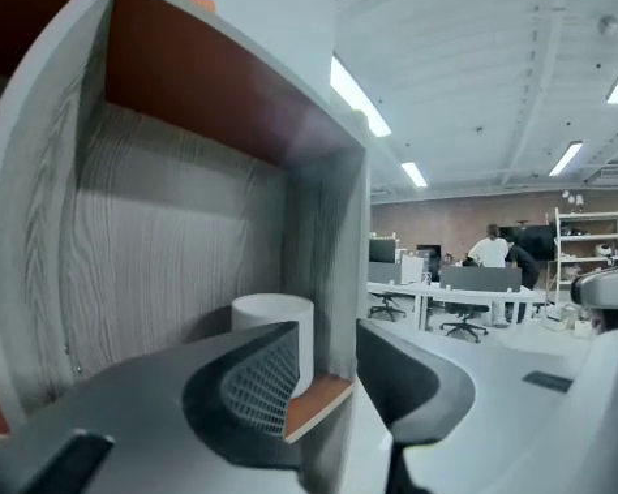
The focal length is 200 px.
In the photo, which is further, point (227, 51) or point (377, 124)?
point (377, 124)

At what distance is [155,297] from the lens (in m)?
0.180

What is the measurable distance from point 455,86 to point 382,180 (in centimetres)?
299.8

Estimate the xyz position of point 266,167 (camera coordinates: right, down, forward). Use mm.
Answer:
(-63, -113, 268)

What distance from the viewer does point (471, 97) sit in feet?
4.720

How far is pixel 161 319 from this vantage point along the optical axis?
0.604ft

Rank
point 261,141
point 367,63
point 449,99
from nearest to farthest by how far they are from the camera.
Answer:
point 261,141, point 367,63, point 449,99

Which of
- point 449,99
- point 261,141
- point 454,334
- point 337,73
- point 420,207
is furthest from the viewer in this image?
point 420,207

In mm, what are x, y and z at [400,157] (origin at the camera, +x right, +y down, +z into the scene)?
(1742, -1701, 3243)

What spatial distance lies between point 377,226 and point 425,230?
1.295 m

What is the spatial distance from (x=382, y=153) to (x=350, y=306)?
3.649 m

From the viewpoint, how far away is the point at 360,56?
1.320m

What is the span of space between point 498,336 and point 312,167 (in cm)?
354.1

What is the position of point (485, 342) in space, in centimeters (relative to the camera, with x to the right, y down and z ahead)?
(237.4, 142.0, 201.5)

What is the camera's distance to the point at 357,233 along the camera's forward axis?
0.711ft

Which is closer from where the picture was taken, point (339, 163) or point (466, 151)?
point (339, 163)

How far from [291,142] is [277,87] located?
0.084 meters

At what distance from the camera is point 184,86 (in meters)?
0.115

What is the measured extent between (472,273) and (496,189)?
371.1cm

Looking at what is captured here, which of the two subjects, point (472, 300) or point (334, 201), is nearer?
point (334, 201)

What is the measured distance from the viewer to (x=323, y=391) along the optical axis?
7.82 inches

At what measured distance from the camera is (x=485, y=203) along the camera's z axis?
142.06 inches

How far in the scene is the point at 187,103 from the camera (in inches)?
5.34
